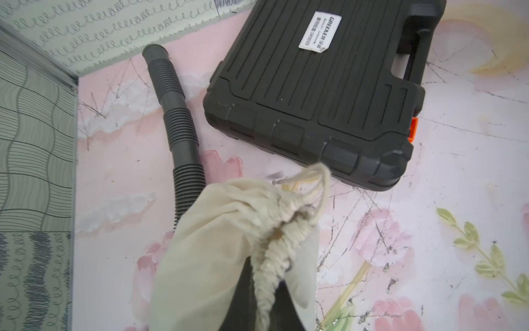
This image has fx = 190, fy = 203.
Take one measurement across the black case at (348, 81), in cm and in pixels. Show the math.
Actual span ≈ 26.9 cm
Opposite edges: (227, 54), (423, 98)
Span in the image = √((423 − 227)² + (98 − 54)²) = 201 px
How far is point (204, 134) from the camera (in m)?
0.334
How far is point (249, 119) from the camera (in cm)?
24.4
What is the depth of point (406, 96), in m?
0.220
